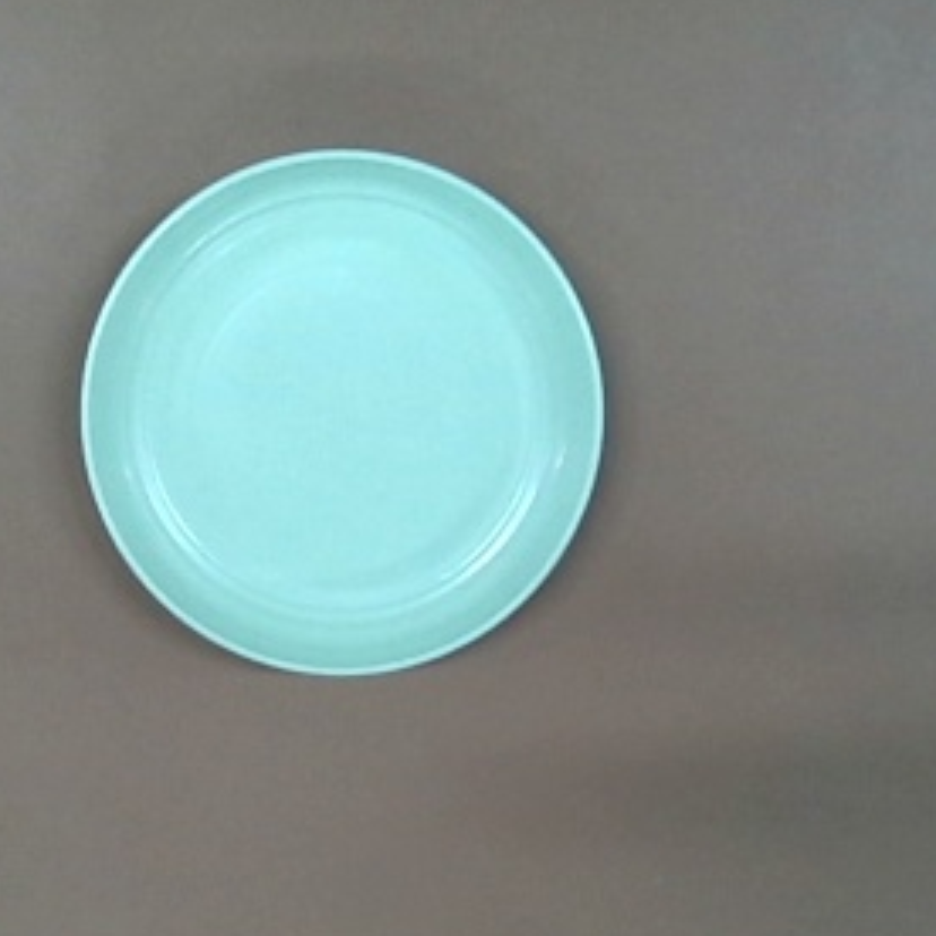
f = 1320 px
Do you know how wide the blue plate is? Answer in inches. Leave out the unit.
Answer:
7.8
